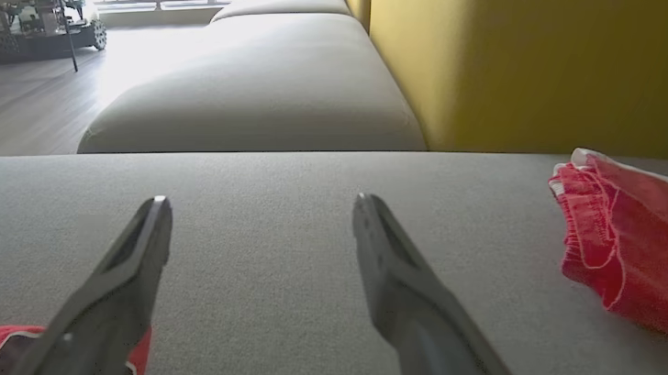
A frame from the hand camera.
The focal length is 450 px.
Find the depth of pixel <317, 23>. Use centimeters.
Approximately 122.3 cm.
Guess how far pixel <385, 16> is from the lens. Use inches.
Approximately 45.1 in.
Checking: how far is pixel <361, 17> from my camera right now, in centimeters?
Approximately 160.2 cm.
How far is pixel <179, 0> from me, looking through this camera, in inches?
Approximately 134.9 in.
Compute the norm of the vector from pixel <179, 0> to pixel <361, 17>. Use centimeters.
Approximately 245.7 cm.
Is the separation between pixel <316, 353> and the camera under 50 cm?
Yep.
